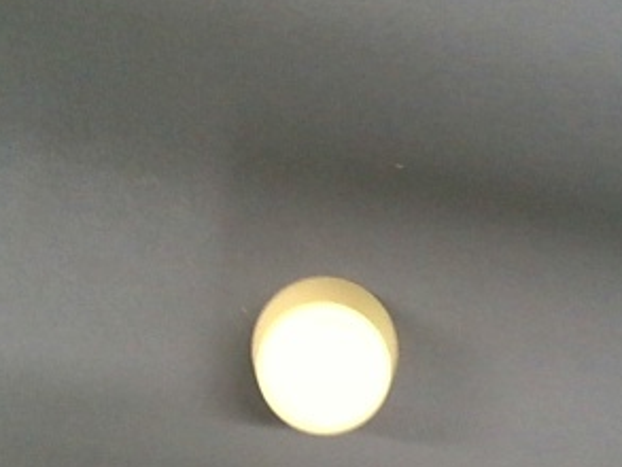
What's the camera depth reading for point [482, 221] (cm)? Return JSON. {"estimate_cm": 43.7}
Range to point [565, 153] (cm)? Return JSON. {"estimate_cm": 43.8}
i need the depth for point [404, 344]
(Unit: cm) Return JSON. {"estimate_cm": 43.4}
From the camera's point of view, is point [429, 43] more than 30 cm away? Return JSON. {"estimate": true}
Need depth of point [136, 168] from the camera. (Unit: cm) Return JSON. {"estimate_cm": 44.1}
What's the z-distance of point [448, 247] from the camera (cm)? Return JSON. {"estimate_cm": 43.6}
How far back from the lens is point [586, 11] (cm)? Return JSON. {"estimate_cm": 44.1}
